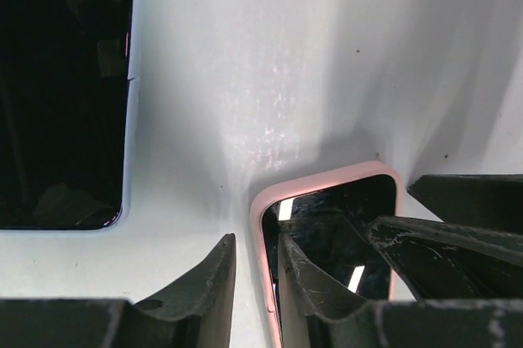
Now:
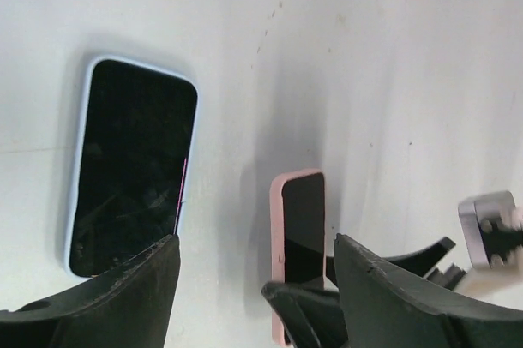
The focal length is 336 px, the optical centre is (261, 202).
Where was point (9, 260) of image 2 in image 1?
out of view
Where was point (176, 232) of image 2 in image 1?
[124, 147]
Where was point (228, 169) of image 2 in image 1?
[245, 13]
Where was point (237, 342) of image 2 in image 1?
[254, 330]
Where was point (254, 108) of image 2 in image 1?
out of view
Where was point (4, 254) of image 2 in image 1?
out of view
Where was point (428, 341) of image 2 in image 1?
on the gripper
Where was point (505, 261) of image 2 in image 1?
moved
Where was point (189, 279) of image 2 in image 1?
[166, 235]
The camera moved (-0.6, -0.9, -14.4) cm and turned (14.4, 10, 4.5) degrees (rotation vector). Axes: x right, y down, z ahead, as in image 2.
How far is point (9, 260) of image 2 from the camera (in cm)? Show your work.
Same point in image 1: out of view, so can't triangulate
Depth ≈ 21.5 cm
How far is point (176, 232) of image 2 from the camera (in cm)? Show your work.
Same point in image 1: (124, 147)
Lens distortion: small
With the camera's turn undone = (124, 147) rotated by (-14.4, -10, -4.5) degrees = (50, 245)
Disparity in x = 50 - 176 = -126 px
Pixels from centre = 50 - 261 = -211 px
Depth = (focal length * move right - pixels from centre * move ahead) / disparity = (336 * (-0.6) - (-211) * (-14.4)) / (-126) = (-201.6 - 3038.4) / (-126) = -3240 / (-126) = 25.7 cm
